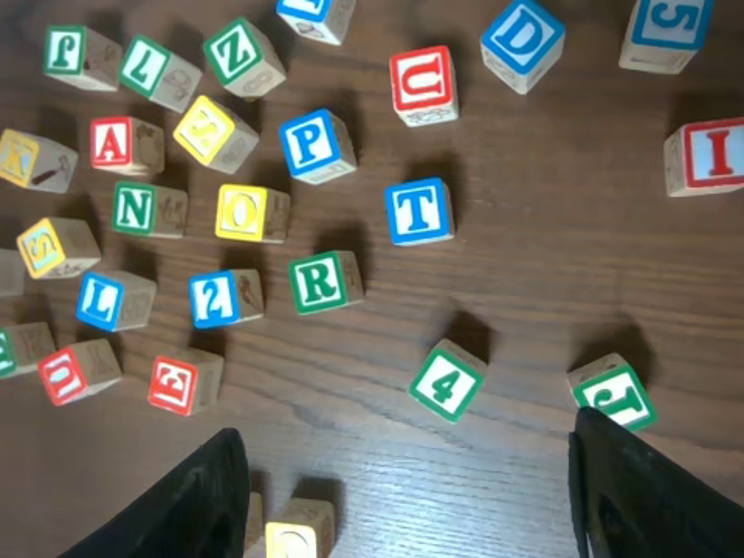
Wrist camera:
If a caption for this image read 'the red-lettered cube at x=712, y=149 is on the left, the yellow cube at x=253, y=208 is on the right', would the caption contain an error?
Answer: yes
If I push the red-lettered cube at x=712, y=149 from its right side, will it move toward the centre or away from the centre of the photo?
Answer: toward the centre
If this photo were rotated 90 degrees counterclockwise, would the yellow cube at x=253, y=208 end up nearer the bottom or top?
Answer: bottom
